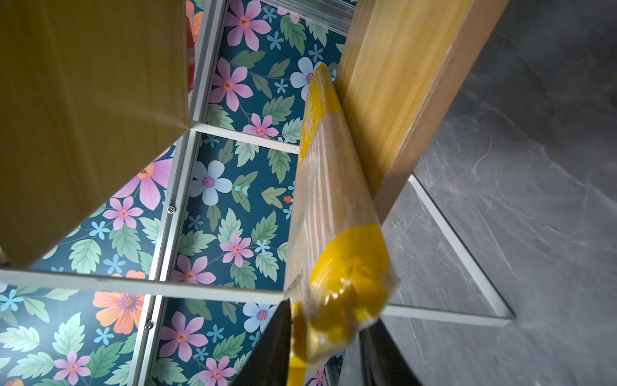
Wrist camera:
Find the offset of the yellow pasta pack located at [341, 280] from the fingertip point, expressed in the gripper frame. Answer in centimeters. Shift 0.6 cm right, 3.7 cm up and 1.8 cm back.
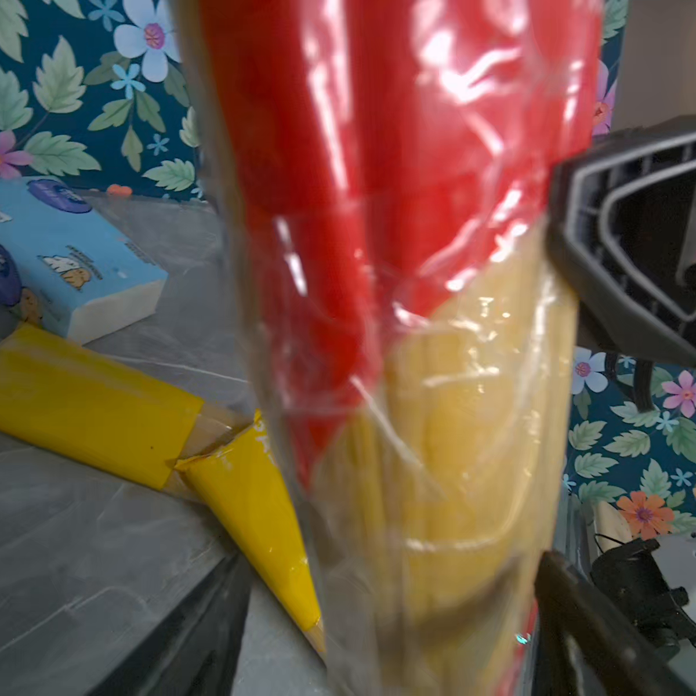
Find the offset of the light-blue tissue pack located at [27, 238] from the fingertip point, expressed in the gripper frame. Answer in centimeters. Shift 28.8 cm left, 2.6 cm up and 25.5 cm forward.
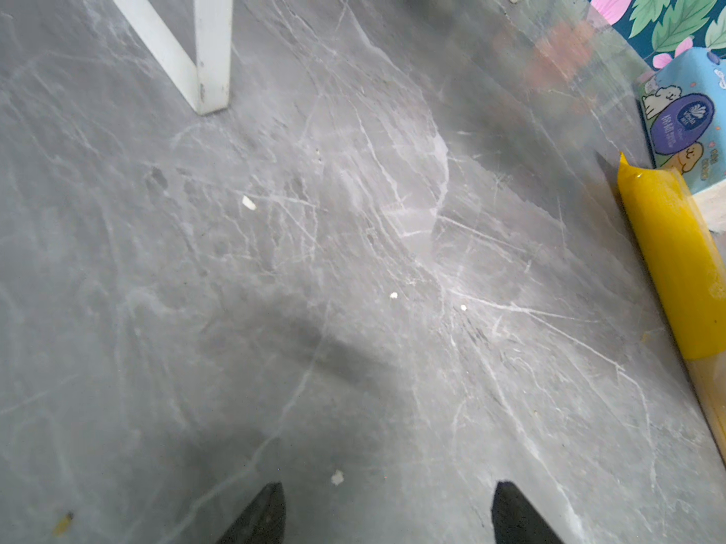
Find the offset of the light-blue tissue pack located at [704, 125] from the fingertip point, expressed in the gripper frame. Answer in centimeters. Shift 27.6 cm right, 8.8 cm up and 26.6 cm forward.
